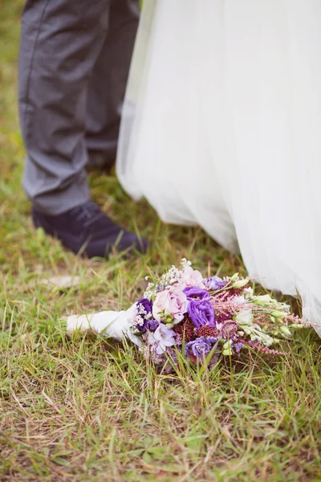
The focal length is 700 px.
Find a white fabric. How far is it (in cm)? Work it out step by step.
Position in the image: (105, 324)
Endpoints: (67, 321), (130, 325)
Size in pixels = sqrt((130 - 67)^2 + (325 - 321)^2) = 63 px
Actual size ≈ 11.6 cm
Depth = focal length * actual size / size in pixels = 700 * 11.6 / 63 = 128.9 cm
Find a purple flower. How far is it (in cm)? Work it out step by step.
Position in the image: (144, 313)
Endpoints: (142, 331), (145, 298)
Size in pixels = sqrt((145 - 142)^2 + (331 - 298)^2) = 33 px
Actual size ≈ 5.6 cm
Depth = focal length * actual size / size in pixels = 700 * 5.6 / 33 = 118.8 cm
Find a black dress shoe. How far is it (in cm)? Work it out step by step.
Position in the image: (88, 231)
Endpoints: (32, 216), (146, 246)
Size in pixels = sqrt((146 - 32)^2 + (246 - 216)^2) = 118 px
Actual size ≈ 27.3 cm
Depth = focal length * actual size / size in pixels = 700 * 27.3 / 118 = 161.9 cm
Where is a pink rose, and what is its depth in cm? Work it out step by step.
Position in the image: (170, 304)
Endpoints: (152, 312), (185, 297)
Size in pixels = sqrt((185 - 152)^2 + (312 - 297)^2) = 36 px
Actual size ≈ 6.0 cm
Depth = focal length * actual size / size in pixels = 700 * 6.0 / 36 = 116.7 cm
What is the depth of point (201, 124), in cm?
139.9
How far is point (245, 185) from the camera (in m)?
1.31
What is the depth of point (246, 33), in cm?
126.8
